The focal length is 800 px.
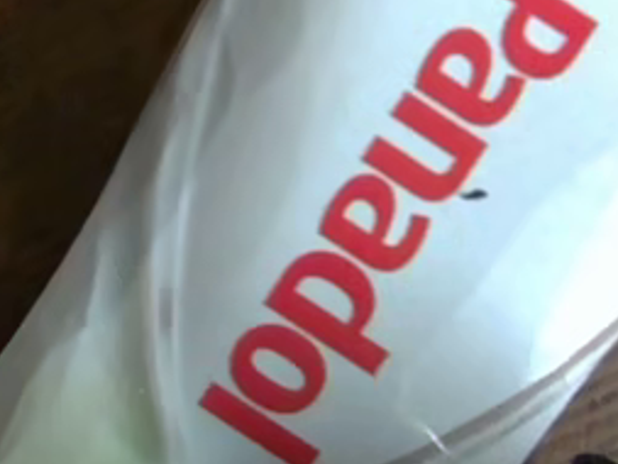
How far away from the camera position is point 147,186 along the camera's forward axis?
0.074 m

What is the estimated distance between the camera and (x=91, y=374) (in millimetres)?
73

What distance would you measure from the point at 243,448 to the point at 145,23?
5.6 cm

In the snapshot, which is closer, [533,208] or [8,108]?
[533,208]

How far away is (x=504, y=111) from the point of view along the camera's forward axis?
75mm

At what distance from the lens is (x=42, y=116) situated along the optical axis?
10.1 centimetres

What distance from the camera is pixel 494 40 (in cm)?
7.4

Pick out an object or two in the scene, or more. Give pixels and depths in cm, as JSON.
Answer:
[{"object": "Panadol box", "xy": [372, 272], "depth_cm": 7.4}]

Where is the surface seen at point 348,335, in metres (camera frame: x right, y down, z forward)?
(0.003, 0.009, 0.074)

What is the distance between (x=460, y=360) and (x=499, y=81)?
0.084 ft

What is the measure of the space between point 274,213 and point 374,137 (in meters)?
0.011

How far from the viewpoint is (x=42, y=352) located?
0.241ft

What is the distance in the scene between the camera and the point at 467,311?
0.077 meters

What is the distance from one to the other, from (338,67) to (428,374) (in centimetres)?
2.9

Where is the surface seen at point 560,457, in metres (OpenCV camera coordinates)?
(0.032, 0.030, 0.110)

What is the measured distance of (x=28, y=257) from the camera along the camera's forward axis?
103mm

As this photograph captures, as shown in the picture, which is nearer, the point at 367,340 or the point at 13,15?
the point at 367,340
